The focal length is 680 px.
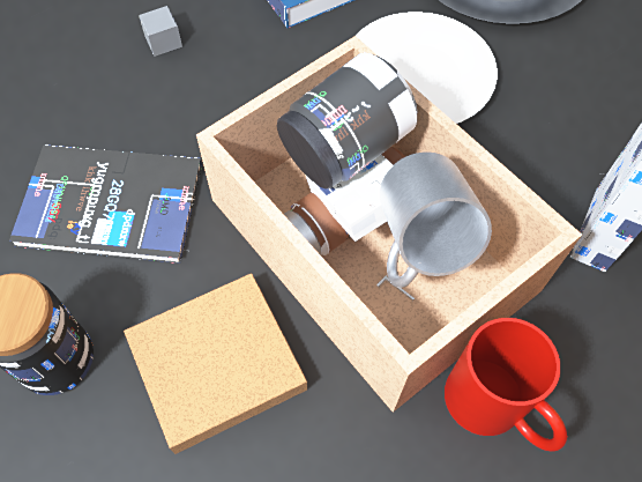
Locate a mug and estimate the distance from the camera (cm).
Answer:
[510,376], 66.2 cm

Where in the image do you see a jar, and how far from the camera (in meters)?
(348, 120), 0.599 meters

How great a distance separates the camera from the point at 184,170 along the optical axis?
29.87 inches

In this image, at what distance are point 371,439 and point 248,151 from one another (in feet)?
1.024

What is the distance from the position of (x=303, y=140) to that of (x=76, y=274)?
294 millimetres

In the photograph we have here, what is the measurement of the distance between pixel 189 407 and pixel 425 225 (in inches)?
10.84

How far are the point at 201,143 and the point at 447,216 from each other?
0.798 ft

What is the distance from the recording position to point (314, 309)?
66.5 cm

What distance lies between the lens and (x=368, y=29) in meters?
0.852

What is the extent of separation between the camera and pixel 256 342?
2.127 ft

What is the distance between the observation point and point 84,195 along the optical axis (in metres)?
0.742

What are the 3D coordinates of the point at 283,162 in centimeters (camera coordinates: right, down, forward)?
(-4.3, -8.9, 77.6)

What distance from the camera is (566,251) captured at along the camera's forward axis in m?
0.613

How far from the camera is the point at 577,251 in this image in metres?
0.711

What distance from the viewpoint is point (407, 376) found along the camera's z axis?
0.548m

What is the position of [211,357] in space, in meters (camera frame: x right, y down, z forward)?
(-0.103, 0.110, 0.641)
